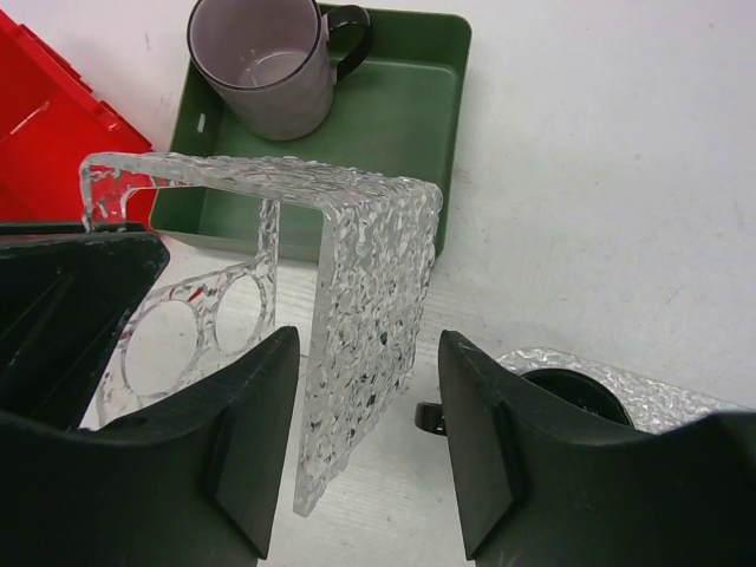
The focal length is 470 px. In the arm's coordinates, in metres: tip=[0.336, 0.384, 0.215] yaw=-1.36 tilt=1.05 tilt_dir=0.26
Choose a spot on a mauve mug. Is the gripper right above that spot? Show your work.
Mauve mug: at (261, 52)
Going straight down, the gripper lands at: (366, 340)
Gap right in the image: about -0.104 m
Gap up in the image: about 0.242 m
Image right, in the arm's axes = (cos(yaw), sin(yaw)) = (cos(-1.36), sin(-1.36)) = (0.209, -0.978)
Image up, in the arm's axes = (-sin(yaw), cos(yaw)) = (0.978, 0.209)
Move = gap right * image right + gap up * image up = -0.104 * (0.209, -0.978) + 0.242 * (0.978, 0.209) = (0.215, 0.152) m
Target = tip + move = (0.336, 0.384) + (0.215, 0.152) = (0.551, 0.536) m
Distance to move = sqrt(0.215^2 + 0.152^2) = 0.263 m
Lined up (within 0.02 m)? 0.263 >= 0.02, so no
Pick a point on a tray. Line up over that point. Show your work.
Tray: at (390, 124)
Going straight down, the gripper lands at: (366, 340)
Gap right in the image: about 0.001 m
Gap up in the image: about 0.185 m
Image right, in the arm's axes = (cos(yaw), sin(yaw)) = (cos(-1.36), sin(-1.36)) = (0.209, -0.978)
Image up, in the arm's axes = (-sin(yaw), cos(yaw)) = (0.978, 0.209)
Move = gap right * image right + gap up * image up = 0.001 * (0.209, -0.978) + 0.185 * (0.978, 0.209) = (0.181, 0.038) m
Target = tip + move = (0.336, 0.384) + (0.181, 0.038) = (0.517, 0.422) m
Distance to move = sqrt(0.181^2 + 0.038^2) = 0.185 m
Lined up before the move (within 0.02 m)? 0.185 >= 0.02, so no
